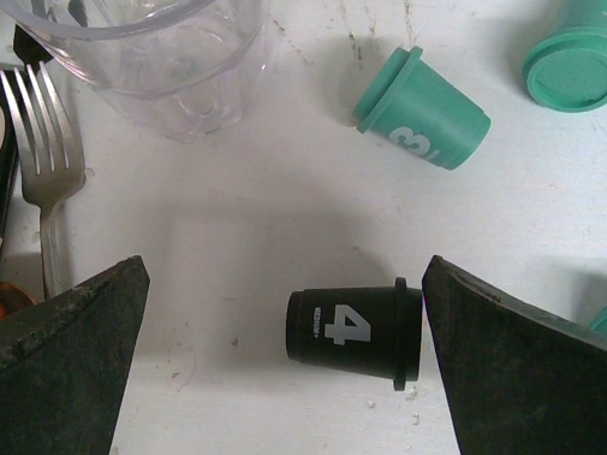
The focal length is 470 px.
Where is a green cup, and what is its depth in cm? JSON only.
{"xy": [410, 105], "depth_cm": 16.4}
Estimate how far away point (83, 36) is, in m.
0.120
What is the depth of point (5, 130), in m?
0.197
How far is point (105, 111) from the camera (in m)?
0.206
